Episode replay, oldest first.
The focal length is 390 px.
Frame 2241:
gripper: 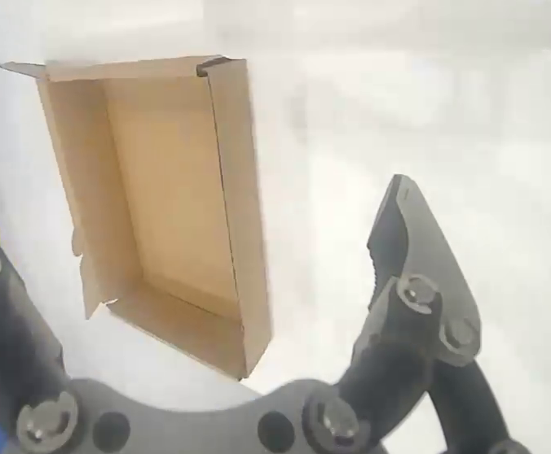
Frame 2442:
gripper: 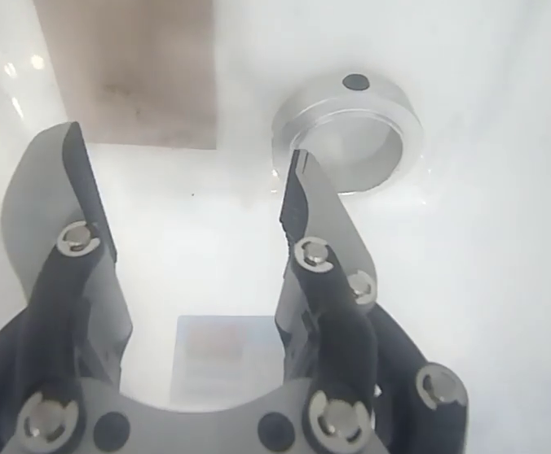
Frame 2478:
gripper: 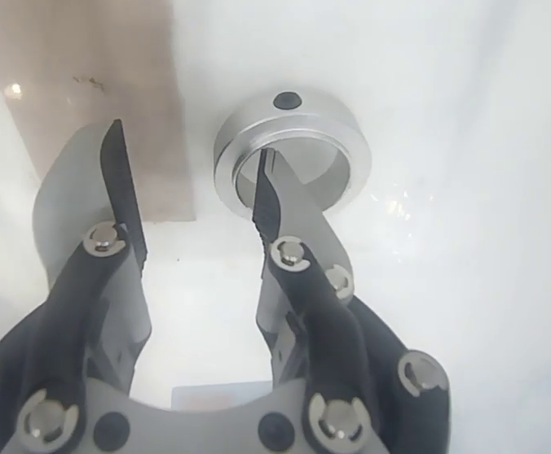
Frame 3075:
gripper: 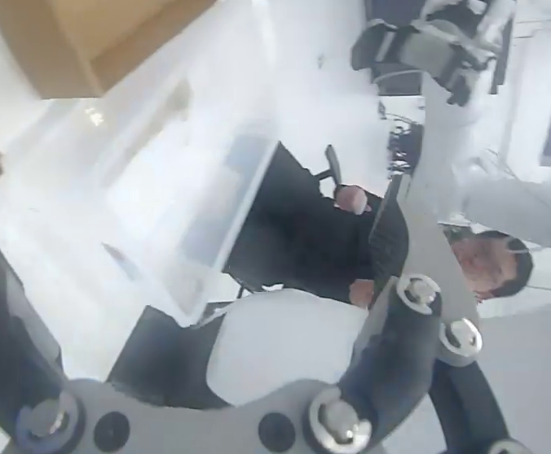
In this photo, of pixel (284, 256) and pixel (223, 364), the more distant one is pixel (284, 256).
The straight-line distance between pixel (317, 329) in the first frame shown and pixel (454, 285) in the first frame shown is 34.4cm.
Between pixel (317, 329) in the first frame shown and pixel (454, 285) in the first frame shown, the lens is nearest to pixel (454, 285) in the first frame shown.
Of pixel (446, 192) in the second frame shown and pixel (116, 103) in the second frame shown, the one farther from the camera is pixel (446, 192) in the second frame shown.
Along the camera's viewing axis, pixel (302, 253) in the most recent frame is 127.1cm out.
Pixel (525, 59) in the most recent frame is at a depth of 607.6cm.
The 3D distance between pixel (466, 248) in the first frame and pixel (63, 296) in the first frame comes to 270.9cm.
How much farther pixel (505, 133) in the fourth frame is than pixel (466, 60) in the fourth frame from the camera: 613.6cm.
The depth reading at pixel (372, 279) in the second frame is 9.7cm.
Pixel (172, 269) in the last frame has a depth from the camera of 42.0cm.
